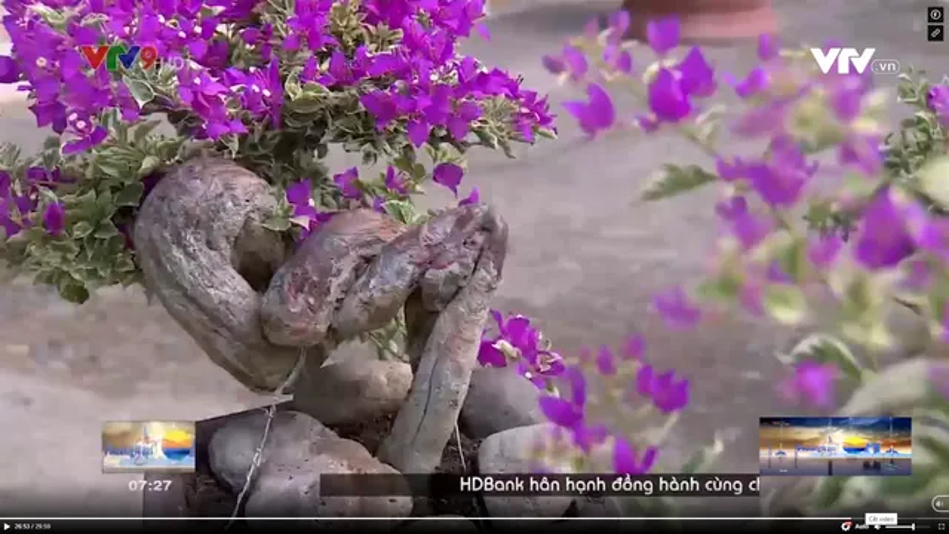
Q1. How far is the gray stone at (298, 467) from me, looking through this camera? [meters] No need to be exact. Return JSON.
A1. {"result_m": 1.17}

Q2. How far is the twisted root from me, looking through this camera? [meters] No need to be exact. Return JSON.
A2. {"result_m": 1.13}

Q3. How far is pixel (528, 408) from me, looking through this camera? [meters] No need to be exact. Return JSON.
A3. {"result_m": 1.26}

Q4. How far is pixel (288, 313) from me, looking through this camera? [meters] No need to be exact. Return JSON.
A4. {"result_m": 1.12}

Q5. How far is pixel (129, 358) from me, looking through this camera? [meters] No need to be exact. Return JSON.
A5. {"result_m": 1.32}

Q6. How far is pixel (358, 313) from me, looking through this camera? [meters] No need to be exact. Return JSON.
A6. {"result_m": 1.14}

